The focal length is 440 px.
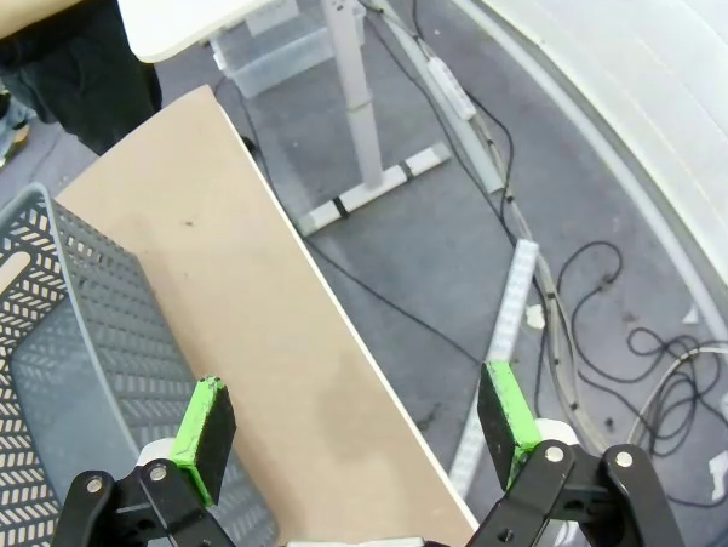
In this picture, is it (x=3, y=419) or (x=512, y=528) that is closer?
(x=512, y=528)

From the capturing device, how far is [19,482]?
0.895ft

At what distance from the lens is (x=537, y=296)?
1162 millimetres

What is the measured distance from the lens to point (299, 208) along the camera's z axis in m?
1.33

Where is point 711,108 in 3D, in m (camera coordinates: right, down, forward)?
(0.860, -0.417, 0.789)

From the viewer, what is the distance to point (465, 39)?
1.44 metres

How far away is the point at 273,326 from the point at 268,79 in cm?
135.2

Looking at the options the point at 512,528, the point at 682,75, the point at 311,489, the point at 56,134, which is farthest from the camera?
the point at 56,134

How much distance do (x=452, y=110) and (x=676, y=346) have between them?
102.2 cm

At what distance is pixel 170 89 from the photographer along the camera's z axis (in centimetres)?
153.9

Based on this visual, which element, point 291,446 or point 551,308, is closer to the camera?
point 291,446

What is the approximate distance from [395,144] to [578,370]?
2.857 ft

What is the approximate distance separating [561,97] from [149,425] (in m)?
1.53

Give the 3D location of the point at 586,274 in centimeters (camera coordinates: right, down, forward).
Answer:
(64.4, 0.0, 116.2)

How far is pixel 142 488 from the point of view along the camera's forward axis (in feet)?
0.28

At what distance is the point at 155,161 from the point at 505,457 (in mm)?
395

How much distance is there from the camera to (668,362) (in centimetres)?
105.7

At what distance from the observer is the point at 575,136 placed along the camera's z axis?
4.226ft

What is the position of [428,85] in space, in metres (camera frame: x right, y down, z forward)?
(0.218, -0.641, 1.398)

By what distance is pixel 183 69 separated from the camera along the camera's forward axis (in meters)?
1.56

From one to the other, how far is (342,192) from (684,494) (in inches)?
55.80

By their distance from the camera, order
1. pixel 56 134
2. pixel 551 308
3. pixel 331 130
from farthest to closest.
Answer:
pixel 56 134 > pixel 331 130 > pixel 551 308

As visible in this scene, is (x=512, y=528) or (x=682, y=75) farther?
(x=682, y=75)
